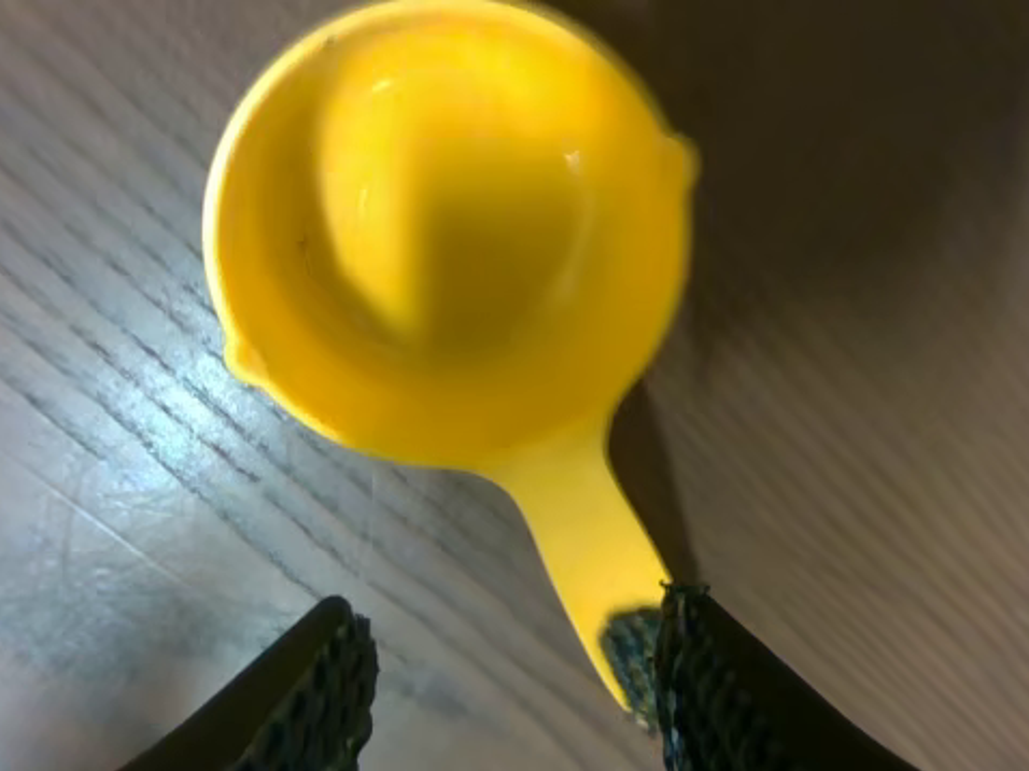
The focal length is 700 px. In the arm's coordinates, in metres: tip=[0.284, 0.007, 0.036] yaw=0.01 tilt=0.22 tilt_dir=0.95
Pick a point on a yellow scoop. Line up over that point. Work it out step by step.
Yellow scoop: pixel (455, 171)
Spot straight below the gripper: (480, 491)
Gap right in the picture ≈ -0.004 m
Gap up in the picture ≈ 0.061 m
Picture right, in the arm's axes = (cos(yaw), sin(yaw)) = (cos(0.01), sin(0.01)) = (1.000, 0.010)
Picture up, in the arm's axes = (-sin(yaw), cos(yaw)) = (-0.010, 1.000)
Move = gap right · picture right + gap up · picture up = -0.004 · (1.000, 0.010) + 0.061 · (-0.010, 1.000) = (-0.005, 0.061) m
Target = tip + move = (0.284, 0.007) + (-0.005, 0.061) = (0.279, 0.068) m
Length of the move = √((-0.005)² + 0.061²) = 0.061 m
Lined up before the move (within 0.02 m)? 0.061 ≥ 0.02, so no
